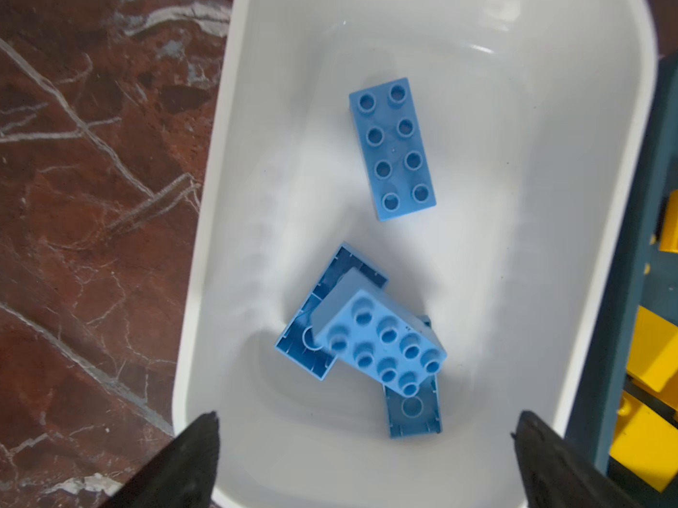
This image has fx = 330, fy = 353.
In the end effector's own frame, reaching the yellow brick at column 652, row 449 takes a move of 0.15 meters right, 0.08 meters down and 0.05 meters forward.
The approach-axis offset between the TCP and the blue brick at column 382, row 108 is 0.12 meters.
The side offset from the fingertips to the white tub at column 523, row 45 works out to 0.08 meters right.
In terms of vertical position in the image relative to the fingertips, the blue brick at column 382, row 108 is further up.
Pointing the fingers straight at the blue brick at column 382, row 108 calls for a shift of 0.01 meters right and 0.07 meters up.
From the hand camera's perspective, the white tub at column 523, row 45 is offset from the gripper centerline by 0.10 meters up.
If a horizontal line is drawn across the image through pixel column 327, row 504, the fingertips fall above it.
